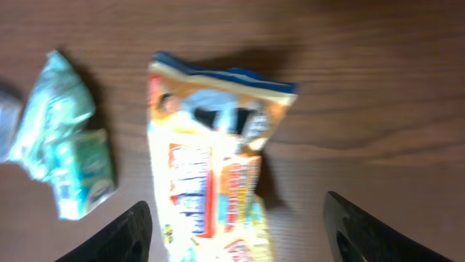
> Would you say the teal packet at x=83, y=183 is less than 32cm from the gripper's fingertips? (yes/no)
Yes.
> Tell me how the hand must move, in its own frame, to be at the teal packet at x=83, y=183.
13.7cm to the left; 6.4cm down; 10.4cm forward.
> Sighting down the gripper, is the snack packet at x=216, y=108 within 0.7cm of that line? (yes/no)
No.
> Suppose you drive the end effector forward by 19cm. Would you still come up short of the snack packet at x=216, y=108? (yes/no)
No.
